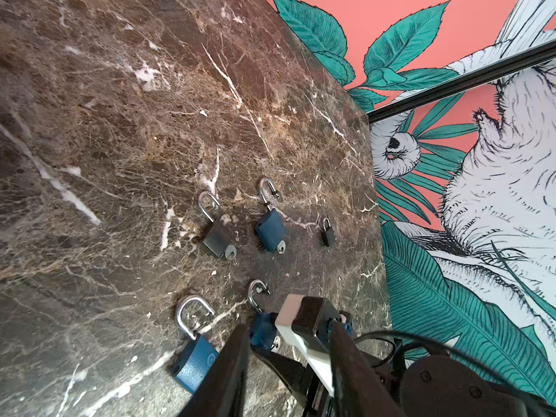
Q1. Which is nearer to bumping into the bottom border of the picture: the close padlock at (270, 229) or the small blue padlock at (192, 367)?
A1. the small blue padlock

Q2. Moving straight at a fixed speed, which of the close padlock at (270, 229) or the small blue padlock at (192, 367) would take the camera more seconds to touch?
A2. the close padlock

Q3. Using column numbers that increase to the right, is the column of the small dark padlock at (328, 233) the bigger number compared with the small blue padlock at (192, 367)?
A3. yes

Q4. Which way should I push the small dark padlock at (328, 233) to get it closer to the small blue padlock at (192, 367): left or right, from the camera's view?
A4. left

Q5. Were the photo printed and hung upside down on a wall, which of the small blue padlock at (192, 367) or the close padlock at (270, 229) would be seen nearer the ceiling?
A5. the small blue padlock

